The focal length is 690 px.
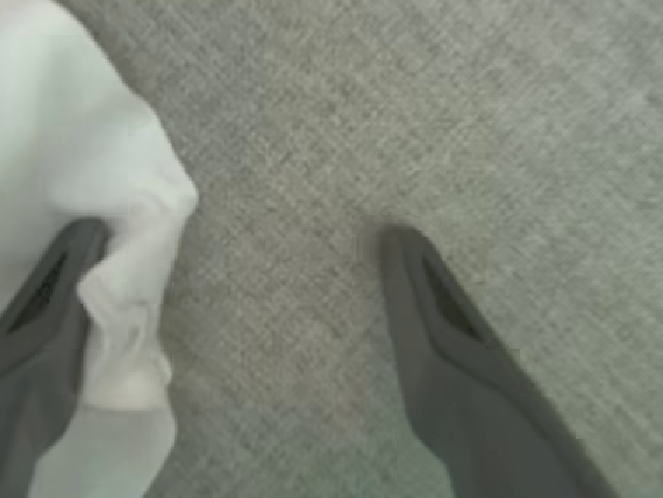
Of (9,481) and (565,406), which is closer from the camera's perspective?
(9,481)

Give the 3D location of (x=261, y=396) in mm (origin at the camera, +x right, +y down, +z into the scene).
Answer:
(-10, 20, 97)

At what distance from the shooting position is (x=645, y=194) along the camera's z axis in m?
0.101

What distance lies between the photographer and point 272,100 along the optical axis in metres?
0.090

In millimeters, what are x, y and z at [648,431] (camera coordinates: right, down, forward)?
(44, 25, 107)

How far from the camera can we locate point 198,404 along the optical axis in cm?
9.6

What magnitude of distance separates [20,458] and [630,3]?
9.4 cm

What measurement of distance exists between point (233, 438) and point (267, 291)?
0.071ft

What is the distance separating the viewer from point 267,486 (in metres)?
0.100

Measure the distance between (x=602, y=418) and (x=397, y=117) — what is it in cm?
5.1

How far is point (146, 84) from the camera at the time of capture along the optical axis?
8.7 cm

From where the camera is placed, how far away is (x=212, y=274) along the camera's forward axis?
9.3cm

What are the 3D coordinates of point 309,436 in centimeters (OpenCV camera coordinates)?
(-0.3, 2.6, 10.0)

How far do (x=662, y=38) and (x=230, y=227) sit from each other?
6.3cm

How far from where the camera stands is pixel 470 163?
0.314ft

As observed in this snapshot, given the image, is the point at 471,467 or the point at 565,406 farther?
the point at 565,406

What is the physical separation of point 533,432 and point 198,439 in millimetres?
45

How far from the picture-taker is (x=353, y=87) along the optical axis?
9.1cm

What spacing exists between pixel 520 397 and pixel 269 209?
37 millimetres

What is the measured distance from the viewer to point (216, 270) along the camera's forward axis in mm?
93

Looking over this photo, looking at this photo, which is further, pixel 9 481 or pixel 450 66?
pixel 450 66
